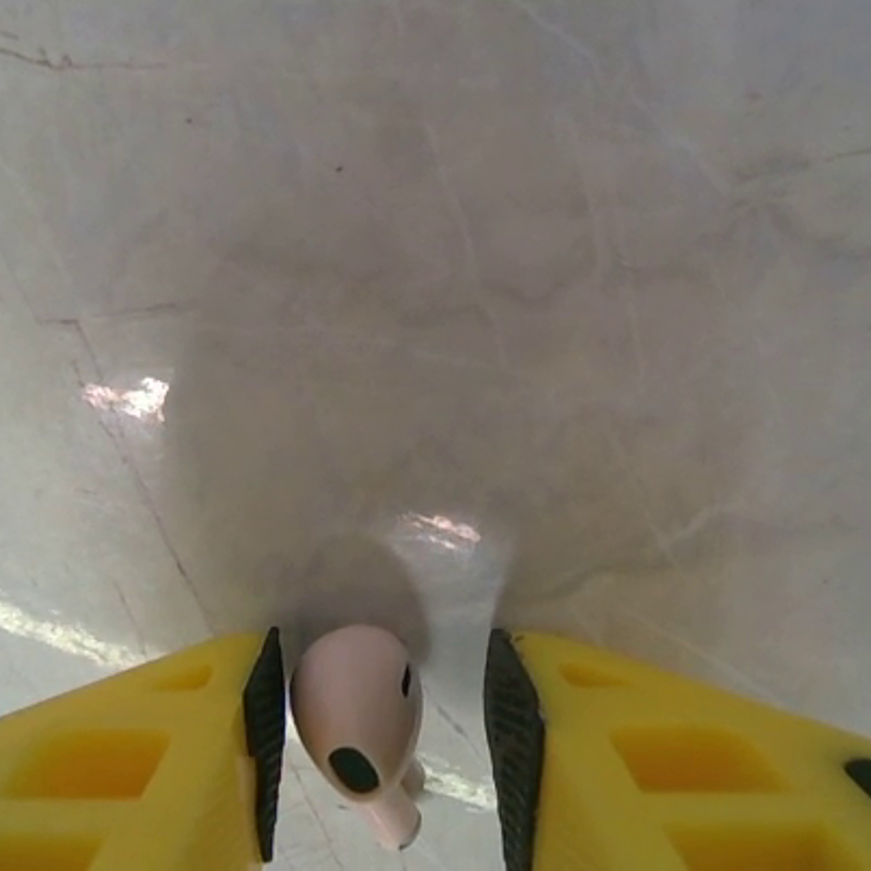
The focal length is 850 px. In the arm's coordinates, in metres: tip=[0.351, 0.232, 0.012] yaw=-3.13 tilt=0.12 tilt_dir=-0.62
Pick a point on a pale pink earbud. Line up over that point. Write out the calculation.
Pale pink earbud: pixel (355, 701)
Where the gripper would land: (386, 675)
Offset right in the picture ~ -0.002 m
Offset up in the picture ~ 0.003 m
Picture right, in the arm's axes = (cos(yaw), sin(yaw)) = (cos(-3.13), sin(-3.13)) = (-1.000, -0.012)
Picture up, in the arm's axes = (-sin(yaw), cos(yaw)) = (0.012, -1.000)
Move = offset right * picture right + offset up * picture up = -0.002 * (-1.000, -0.012) + 0.003 * (0.012, -1.000) = (0.002, -0.003) m
Goal = tip + move = (0.351, 0.232) + (0.002, -0.003) = (0.353, 0.229) m
Length of the move = sqrt(0.002**2 + (-0.003)**2) = 0.004 m
Lined up before the move (within 0.02 m)? 0.004 < 0.02, so yes
